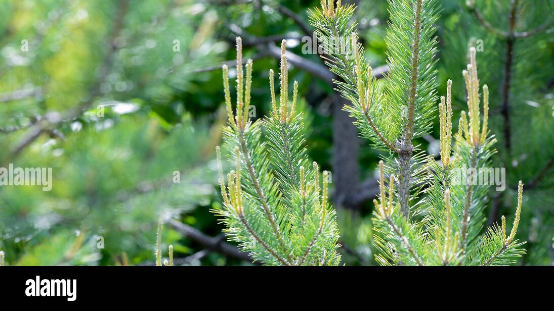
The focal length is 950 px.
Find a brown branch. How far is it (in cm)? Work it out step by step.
Pixel: (209, 241)
Edge pixels: (166, 221), (251, 260)
Size in the image = √((251 - 166)² + (260 - 221)²) = 94 px
Real size ≈ 23.6 cm
Depth = focal length · real size / size in the image = 950 · 23.6 / 94 = 238.5 cm
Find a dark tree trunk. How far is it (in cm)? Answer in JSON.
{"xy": [344, 118], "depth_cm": 265.5}
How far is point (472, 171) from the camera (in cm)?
142.9
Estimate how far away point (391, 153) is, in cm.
158.6
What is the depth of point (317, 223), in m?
1.492
